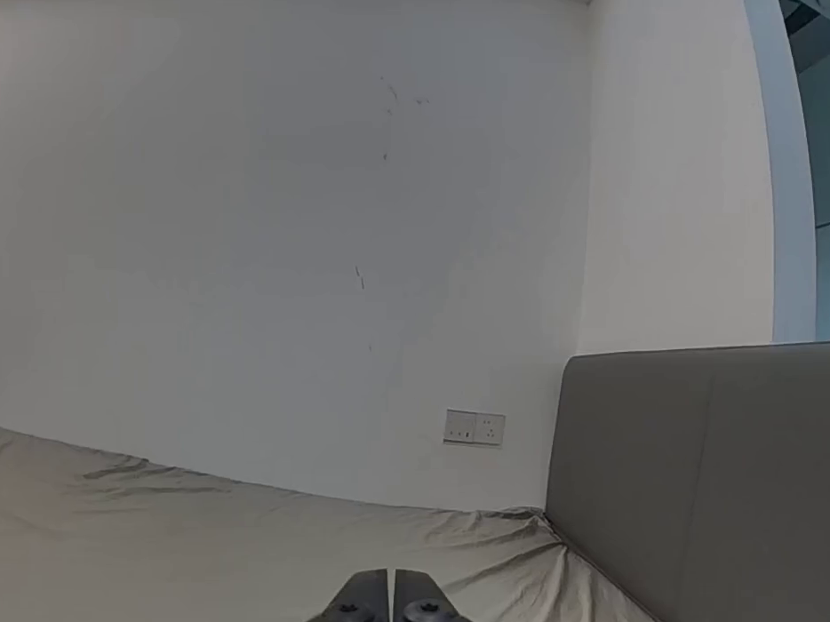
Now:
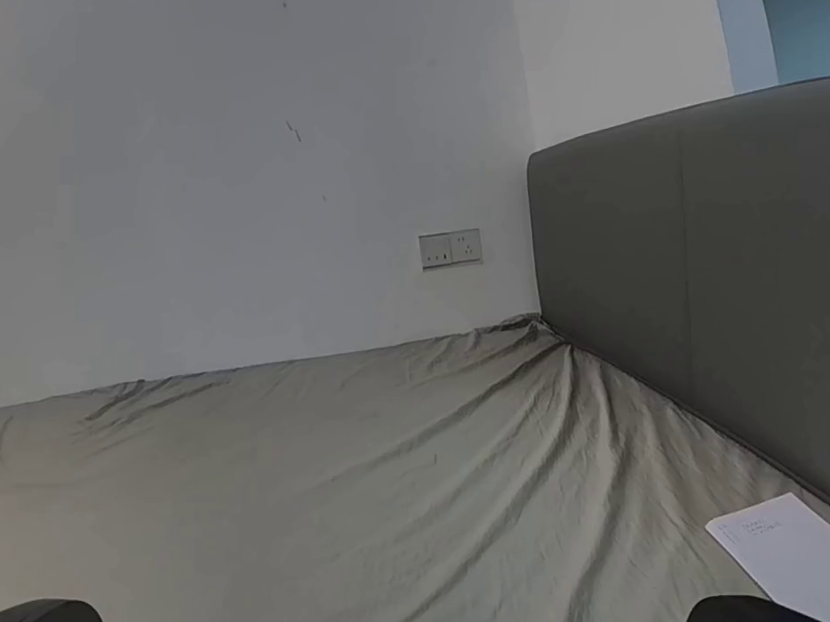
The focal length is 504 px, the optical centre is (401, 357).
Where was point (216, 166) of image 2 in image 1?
[280, 287]
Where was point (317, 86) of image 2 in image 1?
[393, 243]
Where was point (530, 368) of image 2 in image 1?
[524, 561]
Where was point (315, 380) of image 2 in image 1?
[313, 518]
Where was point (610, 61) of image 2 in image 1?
[665, 288]
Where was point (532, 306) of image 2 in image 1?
[537, 501]
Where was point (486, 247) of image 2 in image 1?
[507, 435]
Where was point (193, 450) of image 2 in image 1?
[180, 545]
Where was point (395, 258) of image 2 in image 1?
[419, 423]
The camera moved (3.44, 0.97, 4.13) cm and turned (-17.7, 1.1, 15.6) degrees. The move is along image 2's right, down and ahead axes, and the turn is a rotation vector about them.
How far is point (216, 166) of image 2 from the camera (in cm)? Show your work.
Match in image 1: (280, 287)
Lens distortion: too large to triangulate
Estimated depth ≈ 130.1 cm
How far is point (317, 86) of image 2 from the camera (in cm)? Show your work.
Match in image 1: (393, 243)
Lens distortion: too large to triangulate
Estimated depth ≈ 127.5 cm
